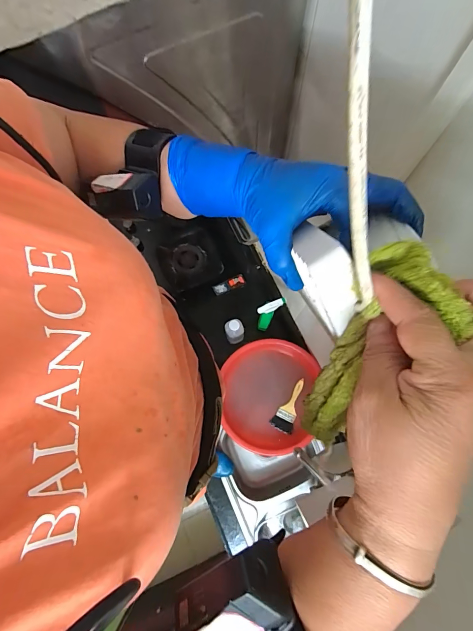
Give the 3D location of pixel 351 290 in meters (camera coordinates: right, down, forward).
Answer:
(0.070, -0.015, 0.201)

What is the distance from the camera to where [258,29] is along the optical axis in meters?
0.460

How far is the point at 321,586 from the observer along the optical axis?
0.511ft

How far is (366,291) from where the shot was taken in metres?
0.171

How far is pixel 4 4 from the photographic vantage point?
36.5cm

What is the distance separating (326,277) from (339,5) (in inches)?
18.16

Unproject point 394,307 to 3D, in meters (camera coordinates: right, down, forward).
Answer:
(0.080, -0.003, 0.167)

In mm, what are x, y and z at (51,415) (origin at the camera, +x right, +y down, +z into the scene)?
(-87, 48, 151)

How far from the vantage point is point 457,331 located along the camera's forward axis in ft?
0.528

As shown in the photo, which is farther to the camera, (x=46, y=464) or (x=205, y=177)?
(x=205, y=177)

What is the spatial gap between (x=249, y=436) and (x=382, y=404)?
1.060m

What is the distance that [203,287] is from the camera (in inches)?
51.14

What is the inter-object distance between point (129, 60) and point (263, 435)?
41.26 inches

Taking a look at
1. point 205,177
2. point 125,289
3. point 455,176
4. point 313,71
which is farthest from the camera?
point 313,71

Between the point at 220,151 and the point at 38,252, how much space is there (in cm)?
16.8

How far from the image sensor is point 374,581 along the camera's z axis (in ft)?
0.479

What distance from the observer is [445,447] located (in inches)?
5.43

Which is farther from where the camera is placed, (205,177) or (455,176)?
(455,176)

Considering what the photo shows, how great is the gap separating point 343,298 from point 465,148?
26.8 centimetres

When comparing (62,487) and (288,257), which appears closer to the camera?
(62,487)

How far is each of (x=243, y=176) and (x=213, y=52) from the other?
1.069 feet

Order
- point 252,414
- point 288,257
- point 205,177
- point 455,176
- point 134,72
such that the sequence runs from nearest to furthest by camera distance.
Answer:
point 288,257 < point 205,177 < point 455,176 < point 134,72 < point 252,414

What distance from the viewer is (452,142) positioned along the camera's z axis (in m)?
0.350
